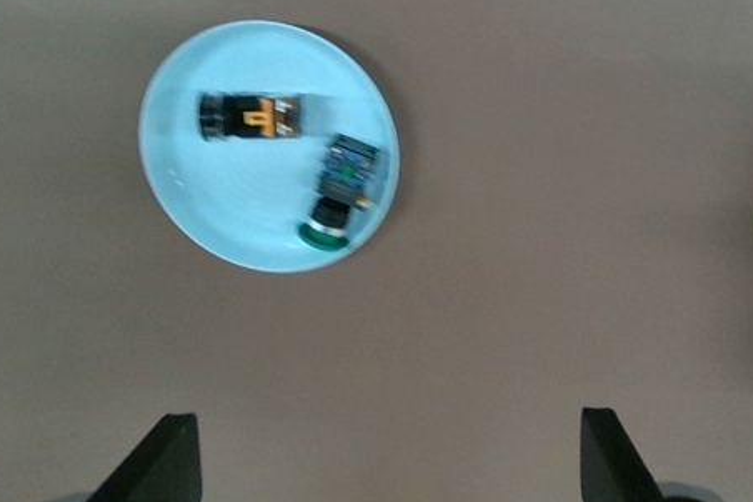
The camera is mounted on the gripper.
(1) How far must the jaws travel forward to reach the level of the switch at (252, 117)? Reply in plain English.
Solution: Only counting the approach direction, the switch at (252, 117) is forward of the fingertip plane by 27.2 cm.
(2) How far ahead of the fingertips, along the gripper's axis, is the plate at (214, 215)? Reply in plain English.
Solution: Depth-wise, along the approach, the plate at (214, 215) lies in front of the fingers by 32.8 cm.
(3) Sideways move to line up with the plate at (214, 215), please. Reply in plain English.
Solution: In the left-right direction, the plate at (214, 215) is displaced from the claw by 15.8 cm left.
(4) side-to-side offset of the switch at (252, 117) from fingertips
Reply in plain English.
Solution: To line the gripper up with the switch at (252, 117), it needs to move 11.2 cm left.
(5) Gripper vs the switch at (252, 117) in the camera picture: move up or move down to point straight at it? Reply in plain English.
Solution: From the wrist cam's viewpoint, getting the tool on the switch at (252, 117) means going up.
